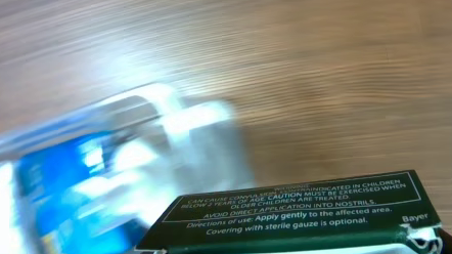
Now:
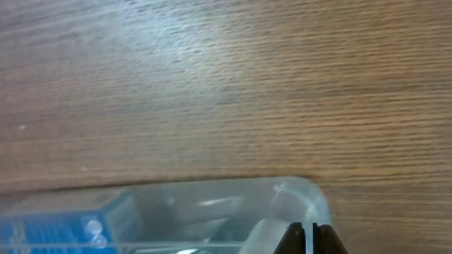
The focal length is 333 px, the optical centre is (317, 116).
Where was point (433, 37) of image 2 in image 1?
[291, 29]
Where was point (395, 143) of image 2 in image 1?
[278, 92]
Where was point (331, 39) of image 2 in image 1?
[239, 34]
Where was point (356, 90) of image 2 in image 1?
[254, 62]
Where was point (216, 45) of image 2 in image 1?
[177, 43]
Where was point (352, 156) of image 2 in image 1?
[255, 102]
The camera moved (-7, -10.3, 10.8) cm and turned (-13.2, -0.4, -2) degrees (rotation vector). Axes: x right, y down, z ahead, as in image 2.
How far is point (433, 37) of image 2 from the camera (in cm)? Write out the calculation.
Match in image 1: (291, 29)
Lens distortion: small
With the camera's turn undone = (291, 29) rotated by (13.2, 0.4, 2) degrees = (296, -61)
Shift in x = 296 − 433 = -137 px
Pixels from centre = 296 − 317 = -21 px
Depth = (focal length × move right − pixels from centre × move ahead) / shift = (333 × (-7) − (-21) × 10.8) / (-137) = (-2331 − (-226.8)) / (-137) = -2104.2 / (-137) = 15.4 cm
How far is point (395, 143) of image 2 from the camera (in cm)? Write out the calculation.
Match in image 1: (278, 92)
Lens distortion: small
With the camera's turn undone = (278, 92) rotated by (13.2, 0.4, 2) degrees = (281, 11)
Shift in y = 11 − 143 = -132 px
Pixels from centre = 11 − 116 = -105 px
Depth = (focal length × move down − pixels from centre × move ahead) / shift = (333 × (-10.3) − (-105) × 10.8) / (-132) = (-3429.9 − (-1134)) / (-132) = -2295.9 / (-132) = 17.4 cm
